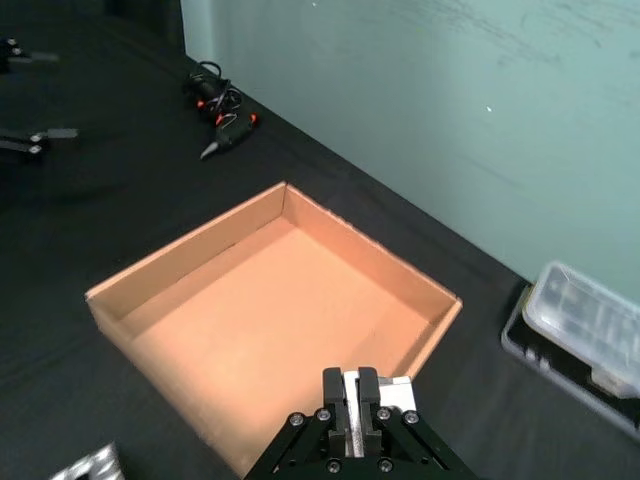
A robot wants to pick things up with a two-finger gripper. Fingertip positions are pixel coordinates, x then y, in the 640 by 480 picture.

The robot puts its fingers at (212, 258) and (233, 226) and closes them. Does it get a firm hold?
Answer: No

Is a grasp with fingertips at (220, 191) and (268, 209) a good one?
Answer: No

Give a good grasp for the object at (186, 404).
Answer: [[110, 395], [188, 353]]

